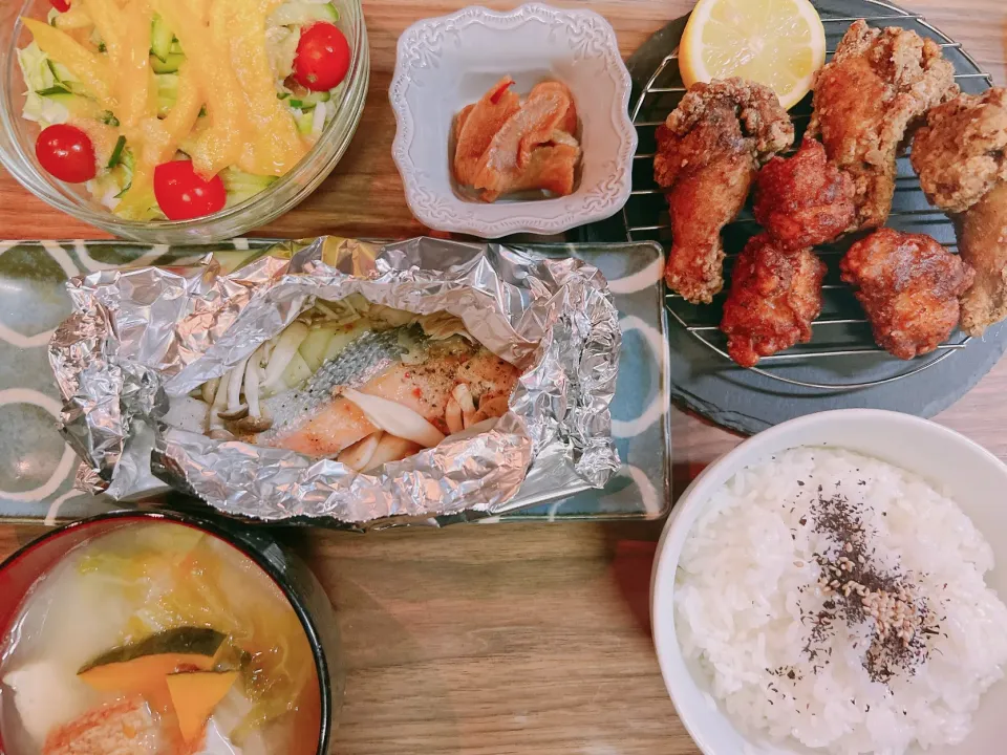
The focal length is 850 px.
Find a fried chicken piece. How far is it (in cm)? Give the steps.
Location: (712, 173)
Endpoints: (679, 293), (740, 79)
Span in the image = sqrt((740 - 679)^2 + (293 - 79)^2) = 223 px
True span: about 8.0 cm
Depth = focal length * true span / span in the image = 850 * 8.0 / 223 = 30.5 cm
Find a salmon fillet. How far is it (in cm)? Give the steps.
Location: (407, 394)
Endpoints: (271, 445), (508, 363)
Span in the image = sqrt((508 - 271)^2 + (445 - 363)^2) = 251 px
True span: about 9.3 cm
Depth = focal length * true span / span in the image = 850 * 9.3 / 251 = 31.5 cm
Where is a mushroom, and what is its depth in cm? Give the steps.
Location: (253, 400)
Endpoints: (253, 432), (260, 347)
Span in the image = sqrt((260 - 253)^2 + (432 - 347)^2) = 85 px
True span: about 3.1 cm
Depth = focal length * true span / span in the image = 850 * 3.1 / 85 = 31.0 cm
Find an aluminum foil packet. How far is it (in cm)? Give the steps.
Location: (259, 300)
Endpoints: (58, 380), (616, 375)
Span in the image = sqrt((616 - 58)^2 + (380 - 375)^2) = 558 px
True span: about 18.7 cm
Depth = focal length * true span / span in the image = 850 * 18.7 / 558 = 28.5 cm
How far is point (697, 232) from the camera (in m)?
0.307
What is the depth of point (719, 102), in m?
0.304
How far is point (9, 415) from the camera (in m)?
0.307
